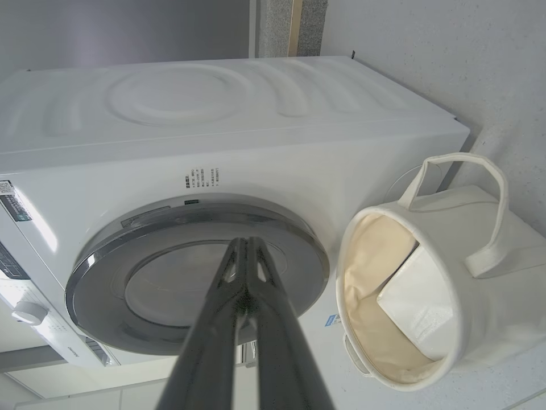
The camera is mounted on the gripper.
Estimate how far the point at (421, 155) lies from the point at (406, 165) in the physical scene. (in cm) 3 centimeters.
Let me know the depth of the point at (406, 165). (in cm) 45 centimeters.
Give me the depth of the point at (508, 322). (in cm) 33 centimeters.
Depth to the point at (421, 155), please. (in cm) 45 centimeters.
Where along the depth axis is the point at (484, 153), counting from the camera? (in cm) 51 centimeters.
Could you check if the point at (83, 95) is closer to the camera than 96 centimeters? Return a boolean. True
